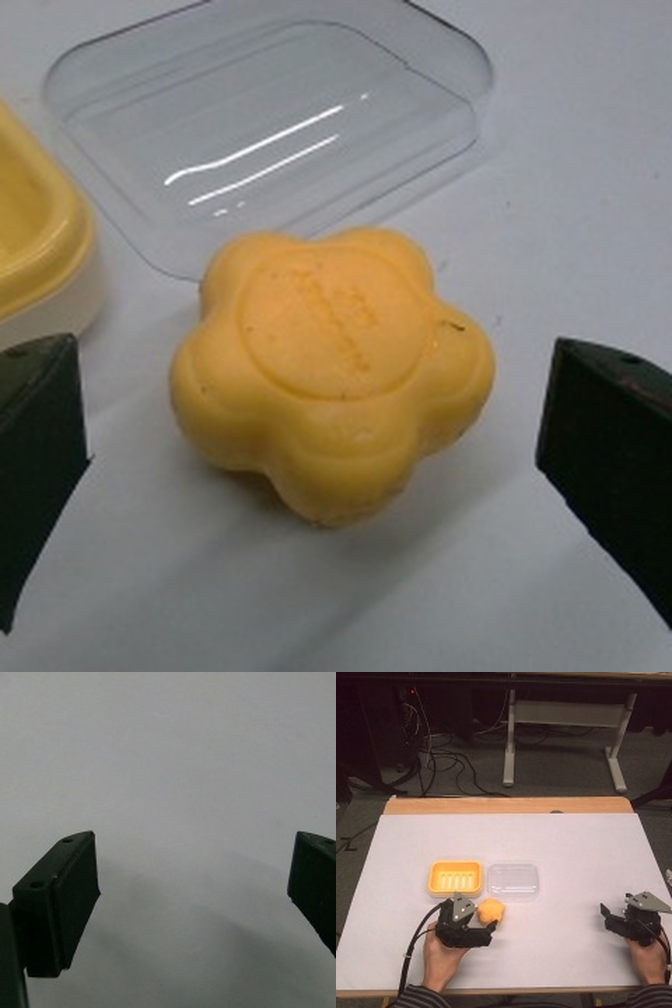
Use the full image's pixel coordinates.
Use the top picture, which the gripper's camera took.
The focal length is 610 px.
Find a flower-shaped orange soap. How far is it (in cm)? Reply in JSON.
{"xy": [335, 367], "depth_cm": 11.1}
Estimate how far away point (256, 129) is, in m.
0.205
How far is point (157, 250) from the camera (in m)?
0.173
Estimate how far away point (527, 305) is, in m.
0.164
